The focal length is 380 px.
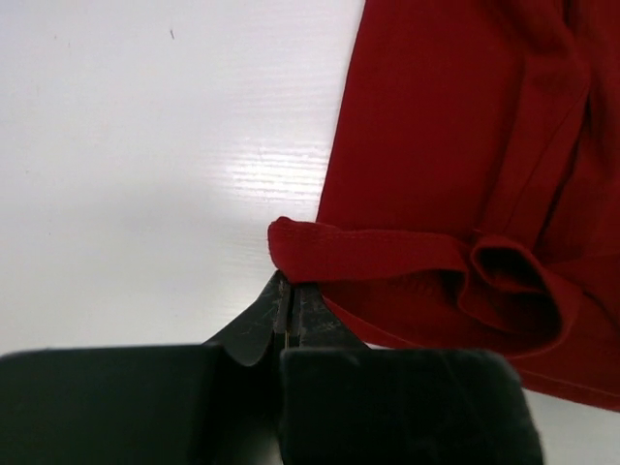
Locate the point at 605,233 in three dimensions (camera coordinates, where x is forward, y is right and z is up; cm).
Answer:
(21.2, 16.6, 0.2)

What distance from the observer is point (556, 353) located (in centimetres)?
21.6

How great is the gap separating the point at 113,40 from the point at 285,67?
12.9 centimetres

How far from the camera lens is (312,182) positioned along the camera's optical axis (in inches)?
9.91

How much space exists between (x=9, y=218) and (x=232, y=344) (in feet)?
1.037

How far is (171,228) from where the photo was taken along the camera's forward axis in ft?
0.897

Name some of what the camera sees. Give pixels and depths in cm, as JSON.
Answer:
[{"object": "white worktop", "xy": [145, 145], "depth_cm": 27.0}, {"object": "dark red t-shirt", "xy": [465, 145], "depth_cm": 22.7}]

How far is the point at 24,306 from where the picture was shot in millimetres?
303

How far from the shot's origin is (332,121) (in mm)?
245

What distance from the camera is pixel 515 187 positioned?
0.220 metres

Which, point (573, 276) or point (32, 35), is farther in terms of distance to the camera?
point (32, 35)

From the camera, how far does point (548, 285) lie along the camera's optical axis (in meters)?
0.189

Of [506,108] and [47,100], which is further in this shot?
[47,100]

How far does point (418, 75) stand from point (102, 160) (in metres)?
0.229

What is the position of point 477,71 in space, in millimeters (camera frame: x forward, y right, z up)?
(222, 97, 99)

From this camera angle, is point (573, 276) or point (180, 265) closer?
point (573, 276)

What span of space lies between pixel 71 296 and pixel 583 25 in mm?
383

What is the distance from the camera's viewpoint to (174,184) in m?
0.269
